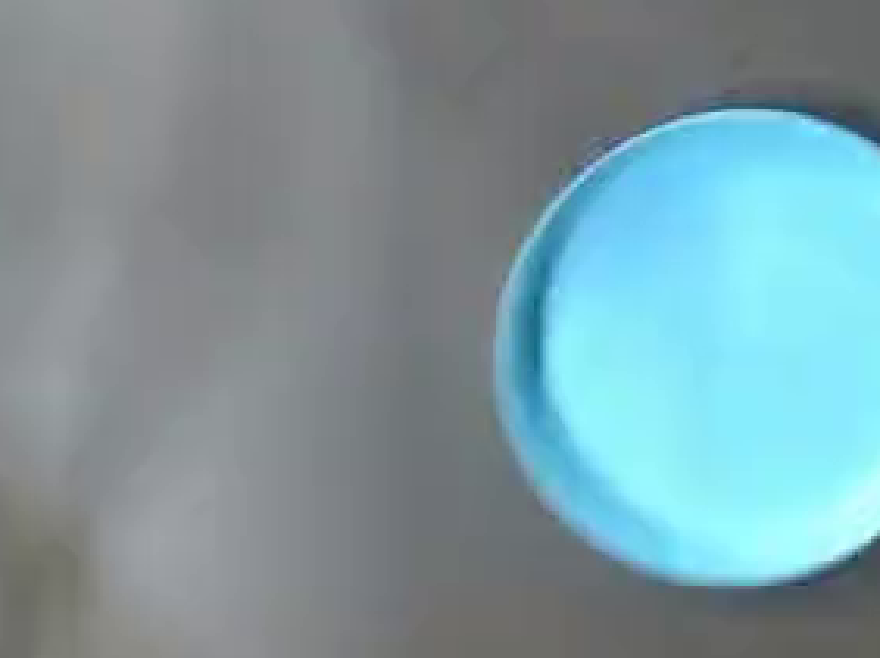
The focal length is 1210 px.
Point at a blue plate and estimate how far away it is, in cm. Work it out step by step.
Pixel: (741, 313)
Opposite edges: (739, 110), (739, 584)
Size in the image = 584 − 110 = 474 px
Actual size ≈ 19.0 cm
Depth = focal length × actual size / size in the image = 1210 × 19.0 / 474 = 48.5 cm
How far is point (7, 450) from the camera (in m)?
0.502
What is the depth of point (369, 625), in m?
0.519
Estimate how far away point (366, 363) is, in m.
0.489
